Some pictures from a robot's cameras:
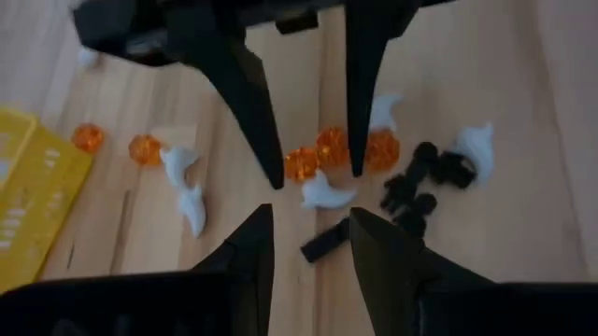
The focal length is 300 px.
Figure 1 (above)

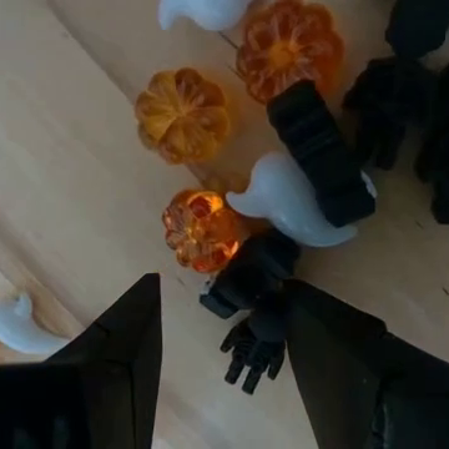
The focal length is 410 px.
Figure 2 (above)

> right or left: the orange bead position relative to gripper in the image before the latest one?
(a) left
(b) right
a
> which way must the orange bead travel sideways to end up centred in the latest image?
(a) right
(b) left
b
